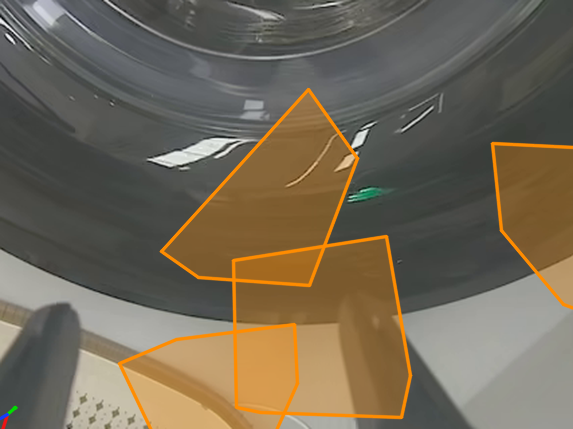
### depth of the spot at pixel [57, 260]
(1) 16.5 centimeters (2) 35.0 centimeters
2

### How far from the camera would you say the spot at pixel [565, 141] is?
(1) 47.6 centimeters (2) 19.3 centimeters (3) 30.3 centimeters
3

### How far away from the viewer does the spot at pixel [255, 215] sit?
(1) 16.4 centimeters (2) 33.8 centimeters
2

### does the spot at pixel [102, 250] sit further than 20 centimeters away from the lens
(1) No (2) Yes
2

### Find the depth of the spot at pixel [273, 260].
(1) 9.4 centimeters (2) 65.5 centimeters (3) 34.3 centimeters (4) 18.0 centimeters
3

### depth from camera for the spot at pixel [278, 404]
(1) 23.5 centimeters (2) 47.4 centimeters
2

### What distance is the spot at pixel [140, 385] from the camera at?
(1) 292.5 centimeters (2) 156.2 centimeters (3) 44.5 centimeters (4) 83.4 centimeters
3

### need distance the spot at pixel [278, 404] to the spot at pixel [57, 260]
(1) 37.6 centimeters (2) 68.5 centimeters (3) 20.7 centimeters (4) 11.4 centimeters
3

